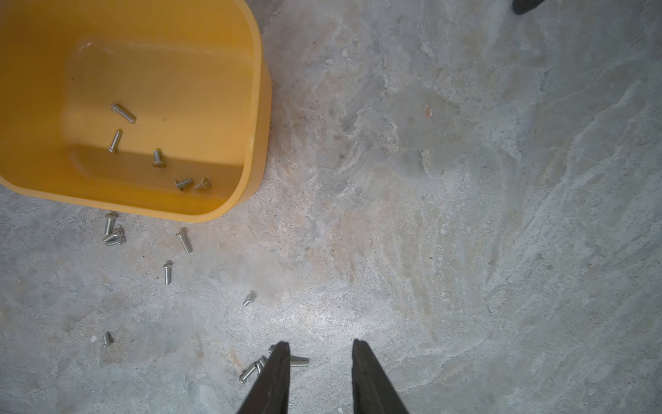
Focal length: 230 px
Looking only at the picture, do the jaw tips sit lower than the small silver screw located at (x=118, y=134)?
yes
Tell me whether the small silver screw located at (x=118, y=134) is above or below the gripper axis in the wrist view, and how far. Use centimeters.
5.3 up
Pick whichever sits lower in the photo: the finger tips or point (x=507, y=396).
point (x=507, y=396)
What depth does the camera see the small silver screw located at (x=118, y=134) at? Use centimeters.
25.0
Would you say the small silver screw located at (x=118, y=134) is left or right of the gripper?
left
